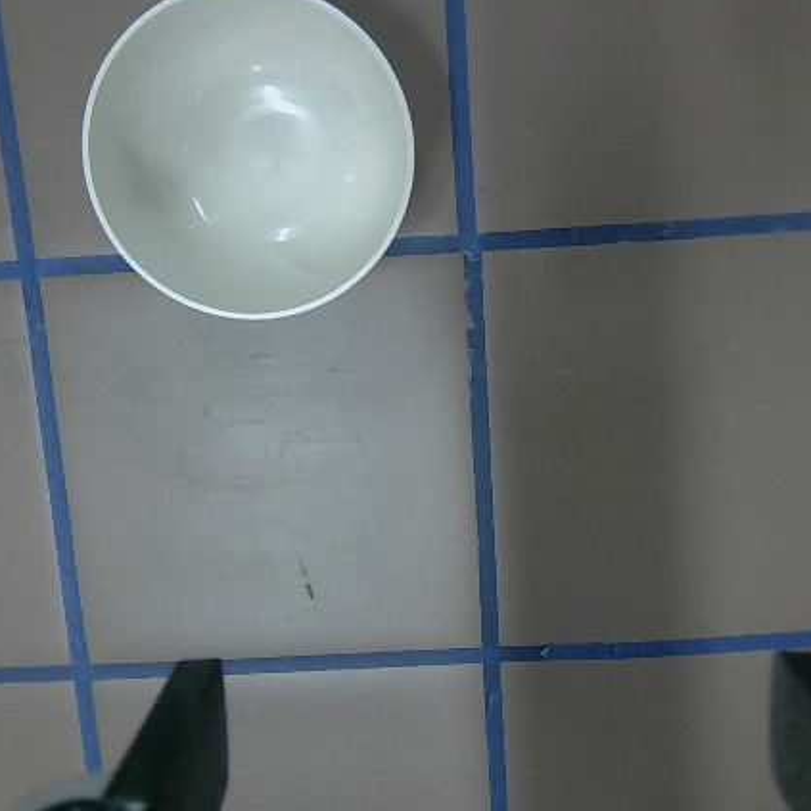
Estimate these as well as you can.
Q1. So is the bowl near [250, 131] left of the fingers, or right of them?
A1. left

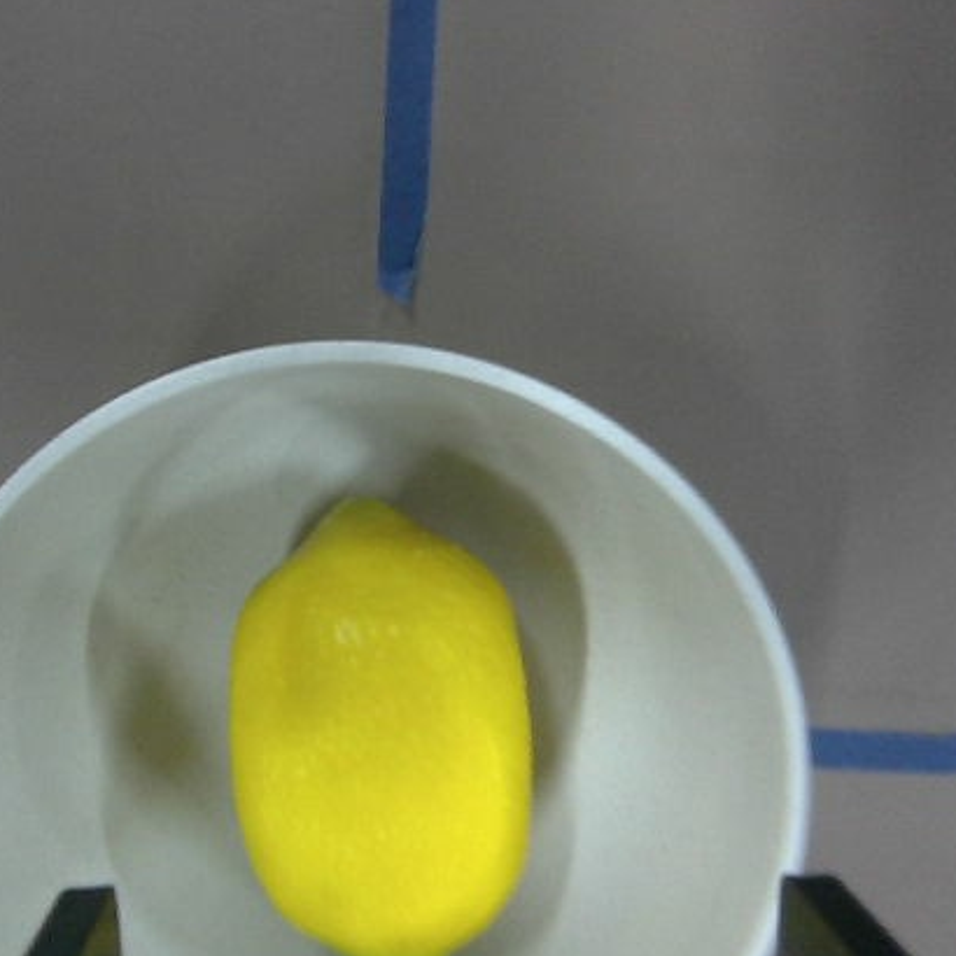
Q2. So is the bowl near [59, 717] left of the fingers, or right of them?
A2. left

